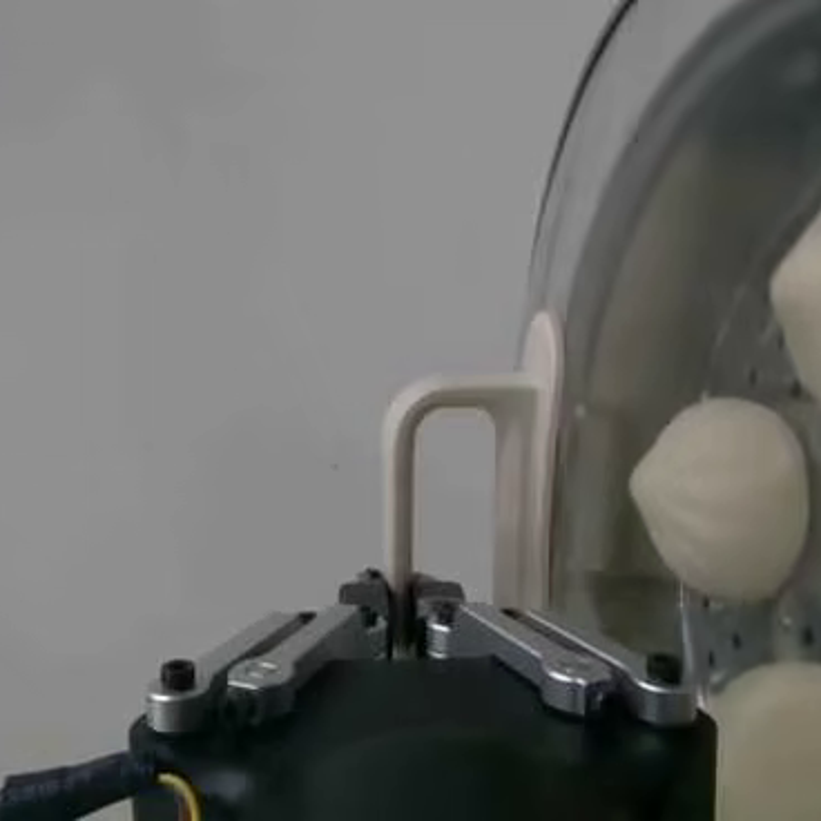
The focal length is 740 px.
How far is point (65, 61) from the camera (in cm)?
53.1
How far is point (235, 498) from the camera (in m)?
0.562
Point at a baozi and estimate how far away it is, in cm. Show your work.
Position in the image: (721, 474)
Opposite edges: (688, 409), (771, 595)
Size in pixels = √((771 - 688)² + (595 - 409)²) = 204 px
True size ≈ 7.4 cm
Distance = focal length × true size / size in pixels = 740 × 7.4 / 204 = 26.8 cm
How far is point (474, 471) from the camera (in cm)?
55.5
